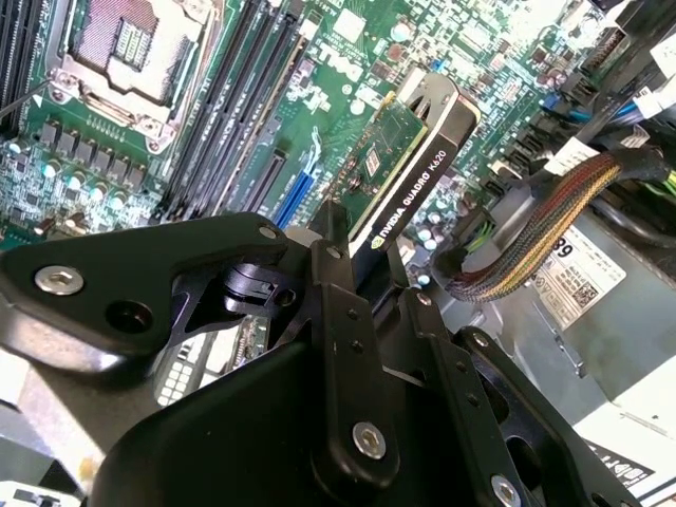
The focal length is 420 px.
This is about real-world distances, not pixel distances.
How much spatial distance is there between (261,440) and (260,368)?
1.5cm

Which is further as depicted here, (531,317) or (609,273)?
(531,317)

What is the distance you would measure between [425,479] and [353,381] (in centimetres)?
2.0

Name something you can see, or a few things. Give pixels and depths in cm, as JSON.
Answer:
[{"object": "gpu", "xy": [414, 158], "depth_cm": 11.9}]

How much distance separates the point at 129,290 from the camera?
6.9 cm

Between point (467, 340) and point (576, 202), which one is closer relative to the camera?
point (467, 340)

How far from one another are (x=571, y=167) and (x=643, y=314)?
8.0cm

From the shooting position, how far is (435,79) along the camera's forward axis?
130 mm

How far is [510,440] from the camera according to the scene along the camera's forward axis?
3.92 inches

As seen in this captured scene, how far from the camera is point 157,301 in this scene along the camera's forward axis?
71 mm

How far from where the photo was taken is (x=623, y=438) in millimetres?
173

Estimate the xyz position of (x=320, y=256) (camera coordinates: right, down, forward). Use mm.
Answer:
(-4, 1, 111)

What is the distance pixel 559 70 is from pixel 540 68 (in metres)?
0.011

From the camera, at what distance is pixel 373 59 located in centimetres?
22.9

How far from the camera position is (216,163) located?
255 millimetres

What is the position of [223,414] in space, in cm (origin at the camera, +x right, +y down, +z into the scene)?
(-1.7, 2.5, 6.4)

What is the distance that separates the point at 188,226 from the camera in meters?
0.094

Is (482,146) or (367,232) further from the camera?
(482,146)
